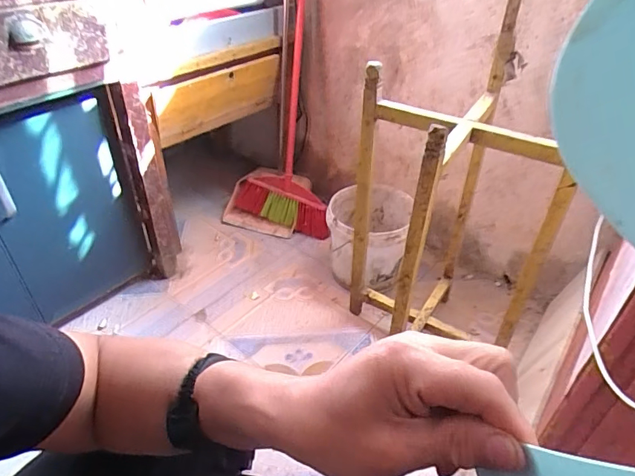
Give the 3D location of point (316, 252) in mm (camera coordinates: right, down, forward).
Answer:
(-2, 48, 1523)

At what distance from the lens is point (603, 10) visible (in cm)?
13.0

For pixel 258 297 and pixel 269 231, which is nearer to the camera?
pixel 258 297

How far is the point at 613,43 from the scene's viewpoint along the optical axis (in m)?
0.138

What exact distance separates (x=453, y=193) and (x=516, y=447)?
1254 millimetres

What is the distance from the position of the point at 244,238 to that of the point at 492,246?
32.82 inches

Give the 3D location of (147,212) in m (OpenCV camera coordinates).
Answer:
(-0.481, -0.073, 1.269)

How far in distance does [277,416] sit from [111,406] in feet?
0.605

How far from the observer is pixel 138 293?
1.353 metres

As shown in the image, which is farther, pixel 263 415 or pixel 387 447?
pixel 263 415

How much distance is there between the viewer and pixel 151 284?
1.393m

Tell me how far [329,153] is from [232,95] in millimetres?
455

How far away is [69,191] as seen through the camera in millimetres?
1081

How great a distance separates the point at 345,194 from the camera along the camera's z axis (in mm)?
1427

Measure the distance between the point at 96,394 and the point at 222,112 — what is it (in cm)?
115.6

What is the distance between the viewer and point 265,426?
0.271 metres

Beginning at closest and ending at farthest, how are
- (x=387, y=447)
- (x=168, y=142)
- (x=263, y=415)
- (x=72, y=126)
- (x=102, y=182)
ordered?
(x=387, y=447), (x=263, y=415), (x=72, y=126), (x=102, y=182), (x=168, y=142)

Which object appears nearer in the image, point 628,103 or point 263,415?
point 628,103

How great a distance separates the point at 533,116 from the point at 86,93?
105.3 centimetres

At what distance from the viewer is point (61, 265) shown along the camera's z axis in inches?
44.90

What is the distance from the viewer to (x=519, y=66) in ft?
2.788

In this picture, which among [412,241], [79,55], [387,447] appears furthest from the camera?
[79,55]

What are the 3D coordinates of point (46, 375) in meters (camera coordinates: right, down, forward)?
(-0.194, 0.099, 0.321)
